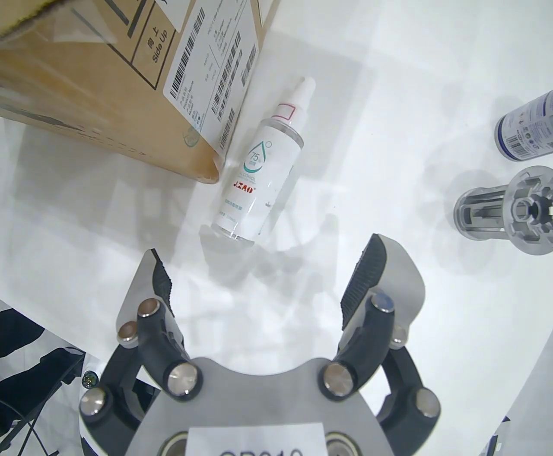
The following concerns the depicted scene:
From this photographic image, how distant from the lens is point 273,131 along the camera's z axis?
6.29 inches

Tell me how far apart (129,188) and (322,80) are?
21.6 cm

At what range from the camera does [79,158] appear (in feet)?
0.706

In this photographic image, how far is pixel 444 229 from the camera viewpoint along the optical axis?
0.601 feet

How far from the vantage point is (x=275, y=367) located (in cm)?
19.9

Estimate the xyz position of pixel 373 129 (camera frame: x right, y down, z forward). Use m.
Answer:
(0.095, -0.084, 0.187)

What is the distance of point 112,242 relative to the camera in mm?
214

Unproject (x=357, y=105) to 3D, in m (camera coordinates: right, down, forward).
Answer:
(0.081, -0.107, 0.188)

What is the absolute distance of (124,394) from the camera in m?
0.065

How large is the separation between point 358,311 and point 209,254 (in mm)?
156

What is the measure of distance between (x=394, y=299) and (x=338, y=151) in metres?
0.148

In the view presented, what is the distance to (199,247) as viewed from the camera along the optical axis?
20.5 cm

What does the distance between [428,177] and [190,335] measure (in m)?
0.270

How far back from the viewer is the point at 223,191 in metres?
0.202

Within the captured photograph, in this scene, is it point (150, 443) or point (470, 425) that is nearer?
point (150, 443)

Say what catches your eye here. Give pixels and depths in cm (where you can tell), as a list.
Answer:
- box (108,86)
- bottle (255,172): 16.0 cm
- table (388,65): 18.3 cm
